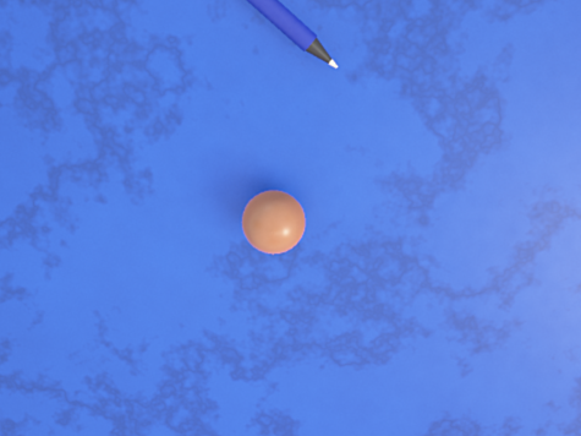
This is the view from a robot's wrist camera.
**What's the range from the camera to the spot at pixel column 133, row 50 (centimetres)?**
Approximately 22.6 centimetres.

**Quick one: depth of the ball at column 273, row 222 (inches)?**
Roughly 8.7 inches.

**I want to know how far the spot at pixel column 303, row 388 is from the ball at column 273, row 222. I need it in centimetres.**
Best guess: 9.5 centimetres.

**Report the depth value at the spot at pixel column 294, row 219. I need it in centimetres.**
22.5 centimetres from the camera.

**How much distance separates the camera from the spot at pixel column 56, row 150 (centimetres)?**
The spot at pixel column 56, row 150 sits about 23.8 centimetres away.

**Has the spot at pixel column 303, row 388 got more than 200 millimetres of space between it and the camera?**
Yes

